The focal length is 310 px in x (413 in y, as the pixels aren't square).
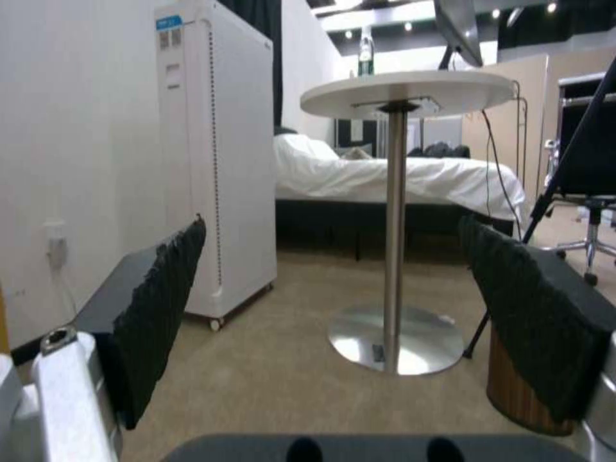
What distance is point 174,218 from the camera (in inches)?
49.74

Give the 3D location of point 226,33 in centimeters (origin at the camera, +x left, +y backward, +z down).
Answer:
(32.1, -120.6, -56.9)

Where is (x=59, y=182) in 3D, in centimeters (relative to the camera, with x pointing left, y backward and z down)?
(96.2, -118.8, -13.0)

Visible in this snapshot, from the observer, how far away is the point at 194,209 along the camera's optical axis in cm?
121.6

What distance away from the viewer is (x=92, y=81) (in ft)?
4.244

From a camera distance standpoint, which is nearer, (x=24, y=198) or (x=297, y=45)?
(x=24, y=198)

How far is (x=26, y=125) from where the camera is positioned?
1.087 m

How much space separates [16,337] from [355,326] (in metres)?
1.220

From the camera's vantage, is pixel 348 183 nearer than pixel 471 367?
No

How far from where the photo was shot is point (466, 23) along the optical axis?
0.962m

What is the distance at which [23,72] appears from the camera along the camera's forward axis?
1077 mm

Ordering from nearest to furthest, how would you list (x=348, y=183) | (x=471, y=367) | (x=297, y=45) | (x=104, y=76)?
(x=471, y=367) → (x=104, y=76) → (x=348, y=183) → (x=297, y=45)

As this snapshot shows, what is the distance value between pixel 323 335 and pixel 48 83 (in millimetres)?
1258

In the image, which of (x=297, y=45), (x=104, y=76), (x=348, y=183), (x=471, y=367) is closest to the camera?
(x=471, y=367)

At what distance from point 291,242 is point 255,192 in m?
1.134

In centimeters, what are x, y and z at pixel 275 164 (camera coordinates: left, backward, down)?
(23.4, -220.9, -33.7)

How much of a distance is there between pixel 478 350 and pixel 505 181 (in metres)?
0.948

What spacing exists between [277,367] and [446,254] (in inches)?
62.03

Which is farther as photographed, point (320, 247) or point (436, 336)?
point (320, 247)

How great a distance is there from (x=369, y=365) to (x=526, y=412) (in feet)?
1.431

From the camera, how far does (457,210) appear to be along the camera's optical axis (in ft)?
6.072

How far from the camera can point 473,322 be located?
1316mm

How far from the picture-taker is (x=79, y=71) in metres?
1.244
